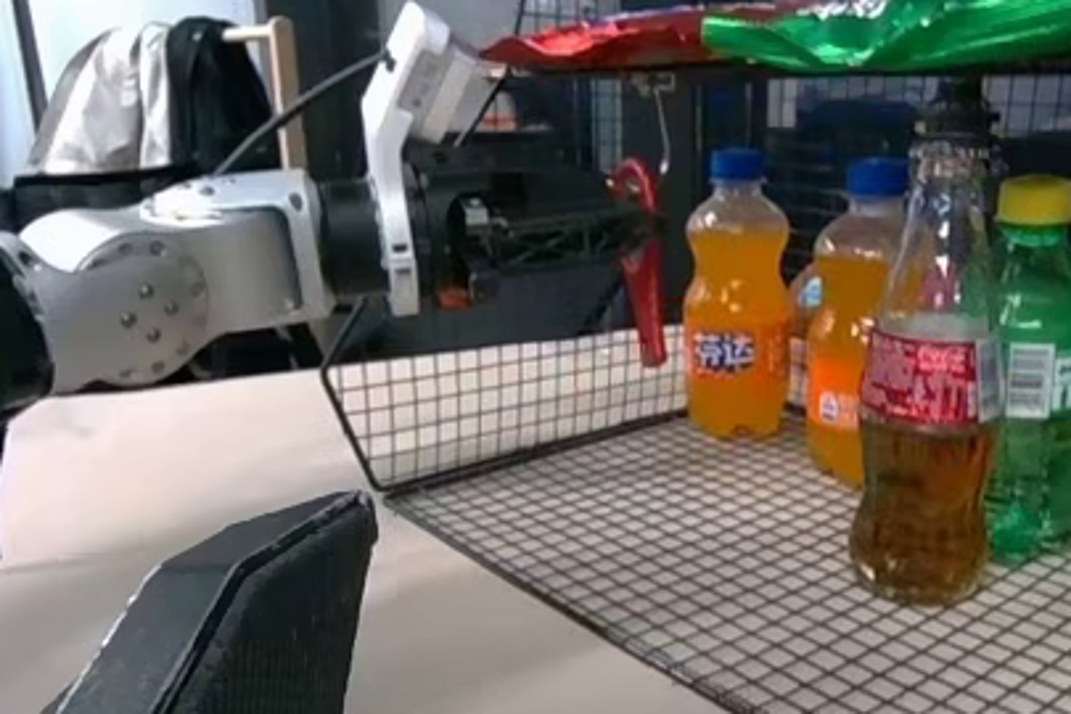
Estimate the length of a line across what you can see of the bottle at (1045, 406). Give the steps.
Actual span ≈ 15.4 cm
Endpoints: (1040, 552), (1054, 177)
Span in the image = √((1054 - 1040)² + (552 - 177)²) = 375 px
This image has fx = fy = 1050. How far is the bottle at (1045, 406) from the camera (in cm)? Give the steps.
Distance = focal length · actual span / span in the image = 1050 · 15.4 / 375 = 43.1 cm
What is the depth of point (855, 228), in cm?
48.9
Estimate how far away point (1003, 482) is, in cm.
43.0
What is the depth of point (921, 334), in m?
0.387
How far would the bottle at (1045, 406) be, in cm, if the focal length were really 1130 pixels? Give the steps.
Distance = focal length · actual span / span in the image = 1130 · 15.4 / 375 = 46.4 cm
